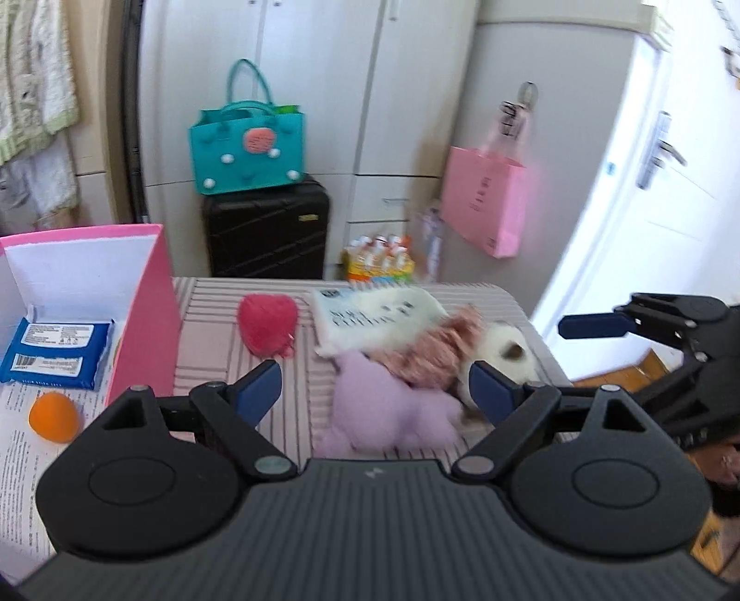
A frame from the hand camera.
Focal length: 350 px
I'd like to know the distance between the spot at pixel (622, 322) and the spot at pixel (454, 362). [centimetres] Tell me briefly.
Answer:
~13.0 centimeters
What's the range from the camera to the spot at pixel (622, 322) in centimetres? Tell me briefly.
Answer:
About 18.7 centimeters.
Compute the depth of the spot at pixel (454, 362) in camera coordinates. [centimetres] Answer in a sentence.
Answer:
The camera is 25.6 centimeters from the spot at pixel (454, 362).
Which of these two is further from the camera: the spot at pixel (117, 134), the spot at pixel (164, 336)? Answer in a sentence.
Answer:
The spot at pixel (117, 134) is further.
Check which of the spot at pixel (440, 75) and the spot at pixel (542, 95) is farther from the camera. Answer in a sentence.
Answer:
The spot at pixel (440, 75) lies farther out.
